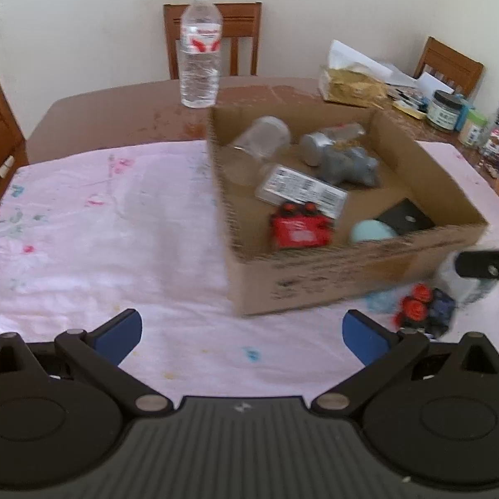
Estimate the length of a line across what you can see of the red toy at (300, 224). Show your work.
Physical size ≈ 5.6 cm
Endpoints: (270, 226), (332, 222)
Size in the image = √((332 − 270)² + (226 − 222)²) = 62 px
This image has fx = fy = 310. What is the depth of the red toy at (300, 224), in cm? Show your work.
Distance from the camera = focal length × physical size / size in the image = 310 × 5.6 / 62 = 28.0 cm
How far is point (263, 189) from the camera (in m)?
0.31
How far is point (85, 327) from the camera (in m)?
0.22
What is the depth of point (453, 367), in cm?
6.5
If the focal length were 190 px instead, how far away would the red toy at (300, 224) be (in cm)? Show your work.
Distance from the camera = focal length × physical size / size in the image = 190 × 5.6 / 62 = 17.2 cm
